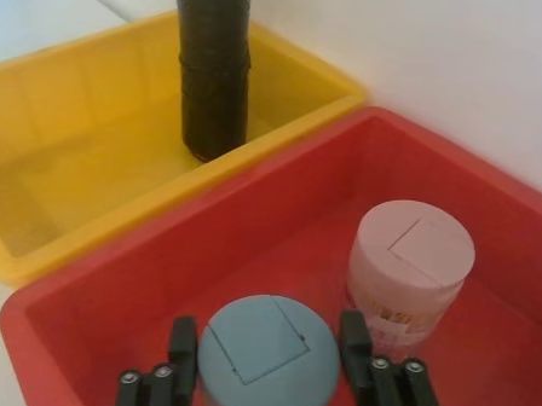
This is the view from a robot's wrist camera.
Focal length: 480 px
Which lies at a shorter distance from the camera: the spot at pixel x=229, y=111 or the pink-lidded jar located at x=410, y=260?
the pink-lidded jar located at x=410, y=260
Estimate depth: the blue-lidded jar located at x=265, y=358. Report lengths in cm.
approximately 16.3 centimetres
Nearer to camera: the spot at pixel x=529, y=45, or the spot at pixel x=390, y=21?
the spot at pixel x=529, y=45
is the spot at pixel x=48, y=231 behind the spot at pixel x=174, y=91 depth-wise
nope
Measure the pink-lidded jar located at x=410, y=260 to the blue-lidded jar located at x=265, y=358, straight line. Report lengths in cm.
approximately 7.3 centimetres
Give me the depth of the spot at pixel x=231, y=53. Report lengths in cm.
approximately 28.4 centimetres
